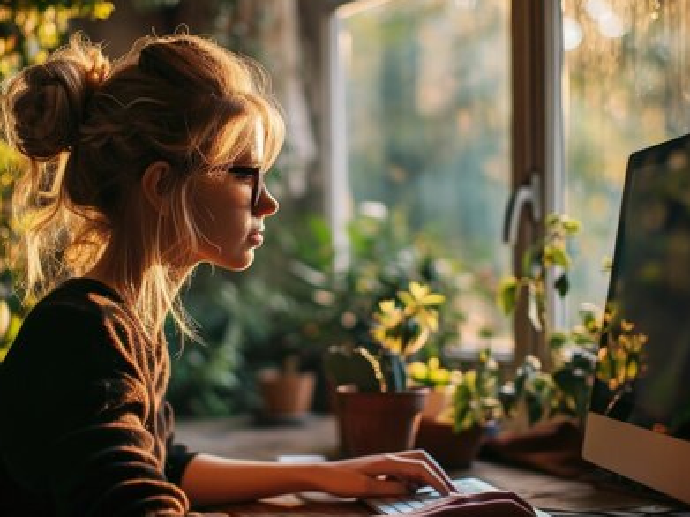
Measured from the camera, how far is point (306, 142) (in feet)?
11.9

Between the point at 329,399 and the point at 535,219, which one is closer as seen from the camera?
the point at 535,219

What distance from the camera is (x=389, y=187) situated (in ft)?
11.4

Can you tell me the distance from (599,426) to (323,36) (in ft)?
7.72

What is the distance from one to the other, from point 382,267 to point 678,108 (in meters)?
1.24

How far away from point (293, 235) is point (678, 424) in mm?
2408

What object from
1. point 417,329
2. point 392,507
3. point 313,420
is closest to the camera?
point 392,507

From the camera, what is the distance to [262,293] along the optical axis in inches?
141

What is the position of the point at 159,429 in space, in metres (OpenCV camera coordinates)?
(-0.29, 0.27, 1.71)

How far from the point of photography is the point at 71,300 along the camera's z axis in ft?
4.41

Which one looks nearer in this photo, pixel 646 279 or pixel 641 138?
pixel 646 279

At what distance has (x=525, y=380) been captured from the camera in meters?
2.12

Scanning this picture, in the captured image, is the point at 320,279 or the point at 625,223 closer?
the point at 625,223

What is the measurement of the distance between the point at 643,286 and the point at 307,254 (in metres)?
2.01

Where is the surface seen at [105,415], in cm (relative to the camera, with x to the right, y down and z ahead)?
(-27, 18, 122)

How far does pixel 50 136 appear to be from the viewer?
4.96 ft

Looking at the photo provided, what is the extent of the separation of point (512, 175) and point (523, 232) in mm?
145

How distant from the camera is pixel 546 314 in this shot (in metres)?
2.50

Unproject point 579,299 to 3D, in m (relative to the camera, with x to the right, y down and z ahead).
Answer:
(0.55, 0.09, 2.53)

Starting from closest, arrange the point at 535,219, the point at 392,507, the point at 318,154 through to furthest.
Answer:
the point at 392,507
the point at 535,219
the point at 318,154

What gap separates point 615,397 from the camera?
1523 mm

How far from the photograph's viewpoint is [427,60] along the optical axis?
331 centimetres

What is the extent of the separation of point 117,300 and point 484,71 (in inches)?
73.3
